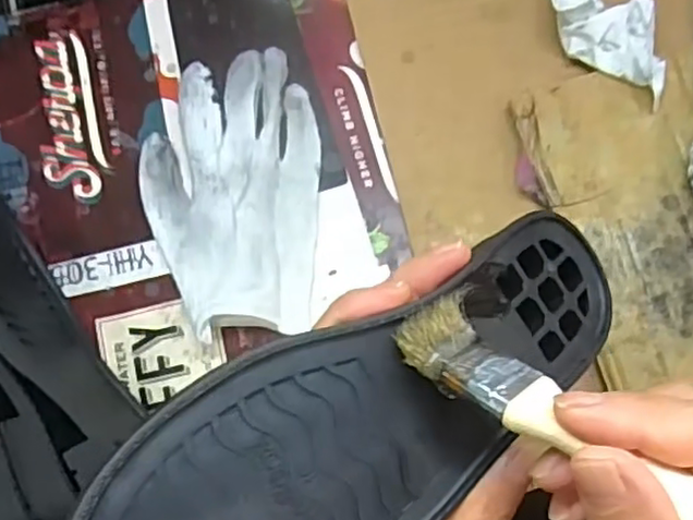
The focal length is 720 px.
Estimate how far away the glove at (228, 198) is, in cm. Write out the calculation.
Edge pixels: (248, 49), (272, 330)
True size ≈ 16.1 cm
Size in pixels = √((272 − 248)² + (330 − 49)²) = 282 px
Distance from the camera = focal length × true size ÷ size in pixels = 720 × 16.1 ÷ 282 = 41.1 cm
